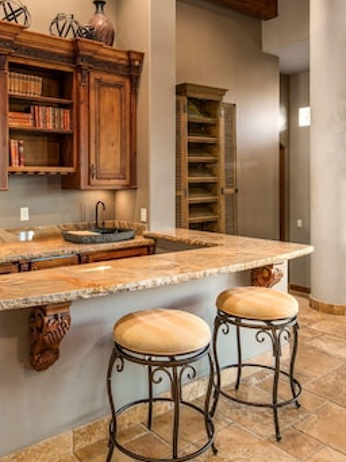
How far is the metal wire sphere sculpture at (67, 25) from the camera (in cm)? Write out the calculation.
Edges: (49, 26), (86, 30)
Actual size ≈ 35.4 cm
Size in pixels = √((86 − 49)² + (30 − 26)²) = 37 px
Focal length ≈ 440 px
Distance = focal length × actual size ÷ size in pixels = 440 × 35.4 ÷ 37 = 421.0 cm
